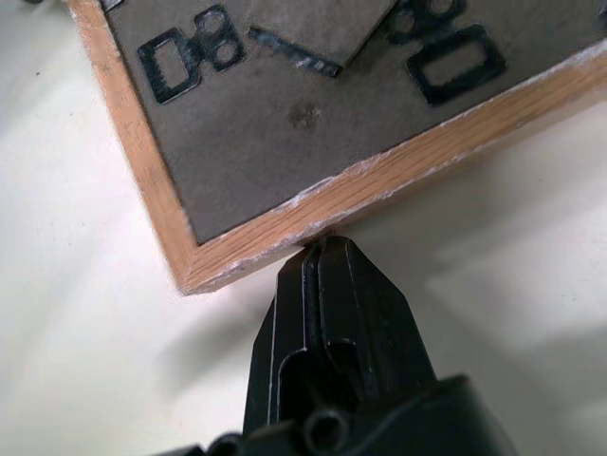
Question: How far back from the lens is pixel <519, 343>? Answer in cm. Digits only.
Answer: 9

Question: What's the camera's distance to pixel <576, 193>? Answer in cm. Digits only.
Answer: 10

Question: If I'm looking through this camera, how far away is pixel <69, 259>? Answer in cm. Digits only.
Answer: 14

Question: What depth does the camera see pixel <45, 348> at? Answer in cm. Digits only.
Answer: 14

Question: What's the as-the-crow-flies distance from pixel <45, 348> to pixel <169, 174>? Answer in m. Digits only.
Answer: 0.09

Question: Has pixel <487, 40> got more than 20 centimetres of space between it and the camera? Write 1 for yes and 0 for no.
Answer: 0

